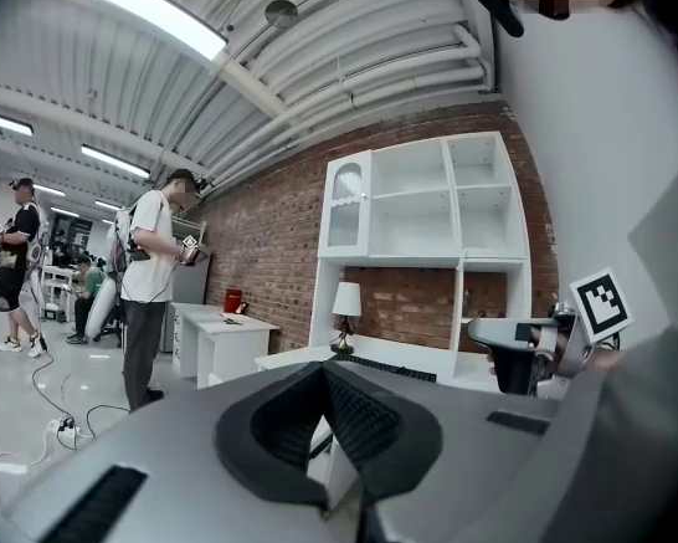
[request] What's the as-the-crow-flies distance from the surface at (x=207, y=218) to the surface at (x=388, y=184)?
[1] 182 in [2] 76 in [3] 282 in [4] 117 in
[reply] 4
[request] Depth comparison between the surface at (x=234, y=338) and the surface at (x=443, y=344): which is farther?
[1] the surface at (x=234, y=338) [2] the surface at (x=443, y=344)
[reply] 1
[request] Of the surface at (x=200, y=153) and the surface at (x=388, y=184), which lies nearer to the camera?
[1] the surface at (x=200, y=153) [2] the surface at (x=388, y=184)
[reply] 2
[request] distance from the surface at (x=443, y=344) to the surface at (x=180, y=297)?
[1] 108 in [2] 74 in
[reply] 1
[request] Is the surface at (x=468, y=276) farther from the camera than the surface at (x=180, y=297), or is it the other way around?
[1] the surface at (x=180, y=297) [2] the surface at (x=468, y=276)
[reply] 1
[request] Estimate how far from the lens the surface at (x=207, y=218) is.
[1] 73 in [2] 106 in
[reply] 2
